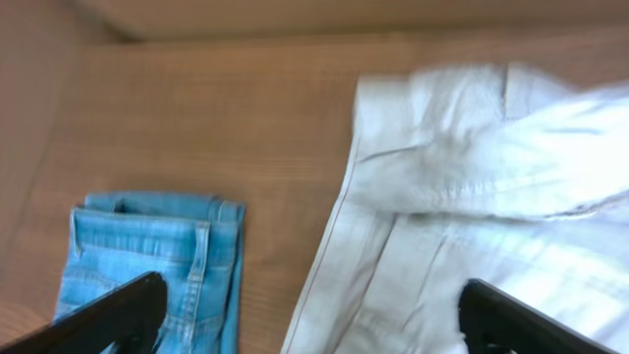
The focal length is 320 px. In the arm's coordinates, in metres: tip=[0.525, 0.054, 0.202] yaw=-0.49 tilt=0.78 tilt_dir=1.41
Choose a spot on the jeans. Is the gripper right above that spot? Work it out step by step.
Jeans: pixel (169, 234)
Going straight down, the gripper lands at: (382, 275)
Error right in the image ≈ -0.188 m
Error up in the image ≈ 0.034 m
Image right, in the arm's axes = (cos(yaw), sin(yaw)) = (cos(-0.49), sin(-0.49)) = (0.882, -0.471)
Image up, in the arm's axes = (-sin(yaw), cos(yaw)) = (0.471, 0.882)
Move = error right × image right + error up × image up = -0.188 × (0.882, -0.471) + 0.034 × (0.471, 0.882) = (-0.150, 0.119) m
Target = tip + move = (0.525, 0.054) + (-0.150, 0.119) = (0.375, 0.173) m
Distance to move = √((-0.150)² + 0.119²) = 0.191 m
Lined up (within 0.02 m)? 0.191 ≥ 0.02, so no
